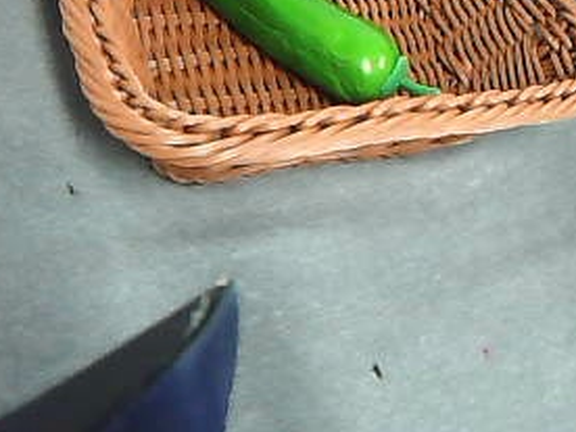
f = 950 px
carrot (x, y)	carrot not found
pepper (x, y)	[270, 5]
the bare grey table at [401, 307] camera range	35 cm
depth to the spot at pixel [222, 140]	29 cm
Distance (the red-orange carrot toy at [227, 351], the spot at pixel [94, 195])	no red-orange carrot toy in view
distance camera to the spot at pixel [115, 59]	30 cm
